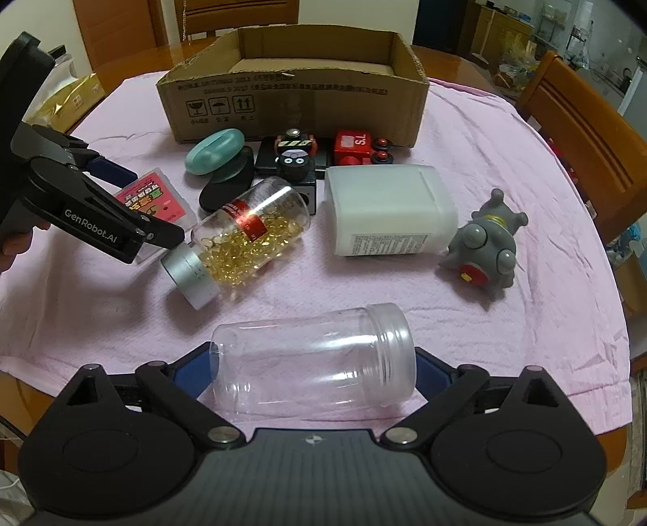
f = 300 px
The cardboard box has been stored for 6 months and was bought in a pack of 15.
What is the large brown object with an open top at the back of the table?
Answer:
It is a cardboard box.
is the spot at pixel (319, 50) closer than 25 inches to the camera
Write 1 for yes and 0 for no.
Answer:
1
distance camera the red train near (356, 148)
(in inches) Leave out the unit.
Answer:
9.0
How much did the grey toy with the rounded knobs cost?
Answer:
The photo can't tell.
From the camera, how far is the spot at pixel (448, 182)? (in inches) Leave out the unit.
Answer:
9.9
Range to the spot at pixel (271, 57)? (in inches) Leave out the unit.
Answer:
15.1
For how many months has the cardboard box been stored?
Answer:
6 months
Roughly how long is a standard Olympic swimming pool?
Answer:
50 metres
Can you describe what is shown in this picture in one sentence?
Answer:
A black gripper faces a table with a pink cloth, where containers, small toys and a cardboard box are laid out, while another robotic tool reaches in from the left.
